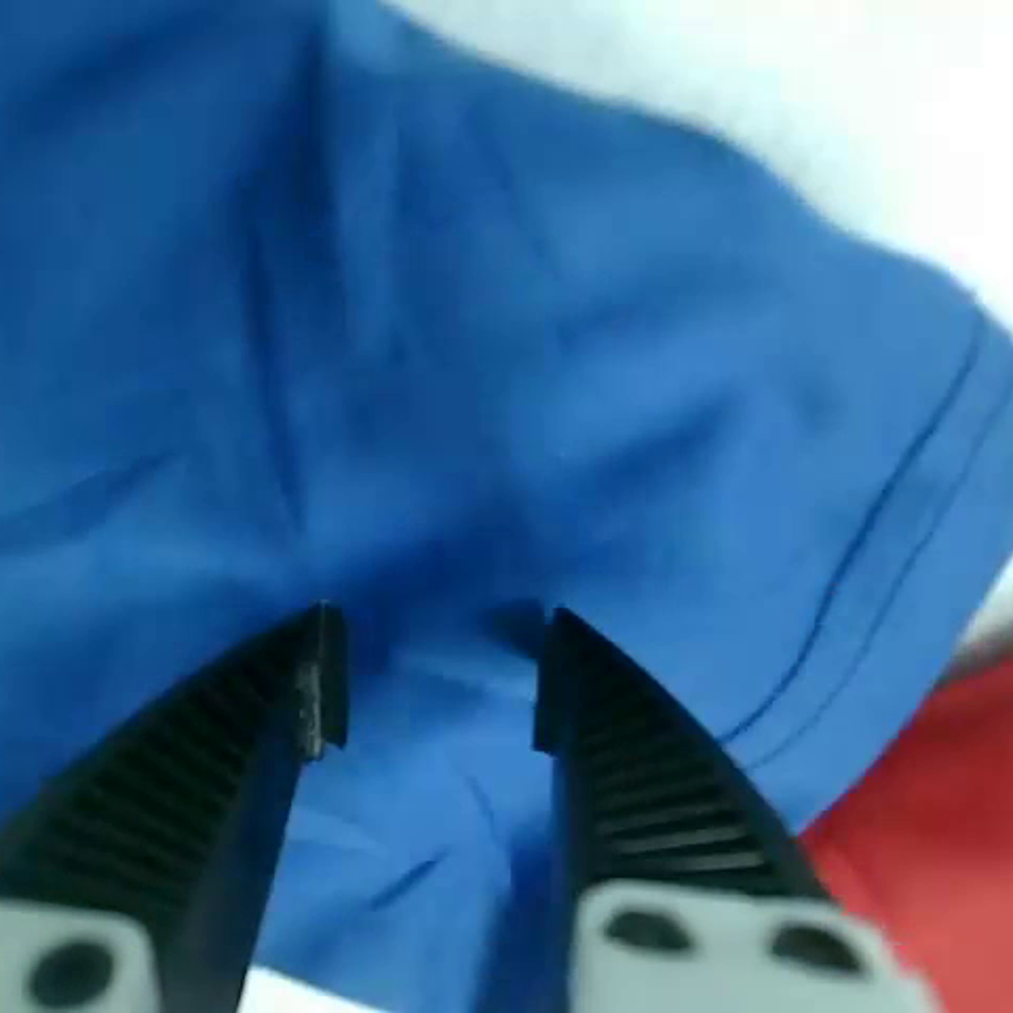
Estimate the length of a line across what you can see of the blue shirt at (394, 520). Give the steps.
True size ~ 14.3 cm
Edge pixels: (283, 970), (506, 71)
Apparent size = sqrt((506 - 283)**2 + (970 - 71)**2) = 926 px
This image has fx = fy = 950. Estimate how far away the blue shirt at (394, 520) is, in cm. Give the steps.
Depth = focal length * true size / apparent size = 950 * 14.3 / 926 = 14.7 cm
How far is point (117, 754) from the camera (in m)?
0.099
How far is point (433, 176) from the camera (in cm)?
13.5
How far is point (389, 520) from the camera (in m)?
0.146
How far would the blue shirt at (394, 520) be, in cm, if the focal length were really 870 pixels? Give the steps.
Depth = focal length * true size / apparent size = 870 * 14.3 / 926 = 13.4 cm
